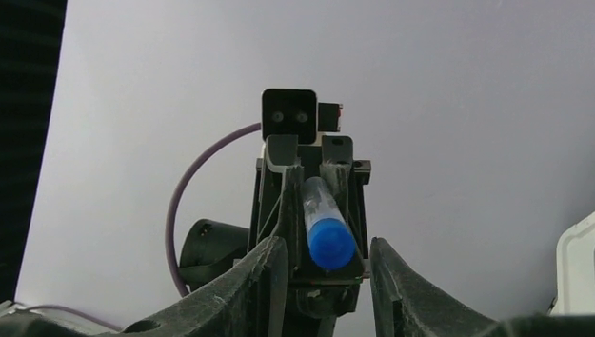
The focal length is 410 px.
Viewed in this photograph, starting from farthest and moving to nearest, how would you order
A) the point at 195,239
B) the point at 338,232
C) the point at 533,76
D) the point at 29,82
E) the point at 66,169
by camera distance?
the point at 29,82
the point at 66,169
the point at 533,76
the point at 195,239
the point at 338,232

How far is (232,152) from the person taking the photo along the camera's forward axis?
0.710 meters

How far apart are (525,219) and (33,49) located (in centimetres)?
253.7

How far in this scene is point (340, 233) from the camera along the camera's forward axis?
0.116 metres

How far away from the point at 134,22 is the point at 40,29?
6.615 ft

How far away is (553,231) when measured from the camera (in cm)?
63.3

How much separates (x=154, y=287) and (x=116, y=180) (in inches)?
8.24

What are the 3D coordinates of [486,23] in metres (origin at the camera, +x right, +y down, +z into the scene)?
(0.284, -0.218, 0.603)

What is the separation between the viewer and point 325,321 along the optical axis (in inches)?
13.57

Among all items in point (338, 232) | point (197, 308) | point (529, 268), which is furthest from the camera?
point (529, 268)

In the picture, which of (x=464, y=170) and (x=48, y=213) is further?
(x=48, y=213)

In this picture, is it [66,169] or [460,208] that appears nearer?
[460,208]

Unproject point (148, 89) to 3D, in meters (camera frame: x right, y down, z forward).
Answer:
(-0.243, -0.130, 0.721)

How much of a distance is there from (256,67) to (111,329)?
579mm

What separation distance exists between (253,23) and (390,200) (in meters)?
0.357

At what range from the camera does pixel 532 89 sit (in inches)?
23.82

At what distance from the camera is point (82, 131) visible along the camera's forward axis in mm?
759

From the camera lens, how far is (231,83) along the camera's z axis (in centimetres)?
69.2

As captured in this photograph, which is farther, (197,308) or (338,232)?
(338,232)

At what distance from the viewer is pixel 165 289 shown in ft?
2.572

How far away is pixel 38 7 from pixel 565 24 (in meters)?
2.510

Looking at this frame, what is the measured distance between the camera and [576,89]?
0.592m

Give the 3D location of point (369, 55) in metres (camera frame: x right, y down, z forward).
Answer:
(0.113, -0.175, 0.644)
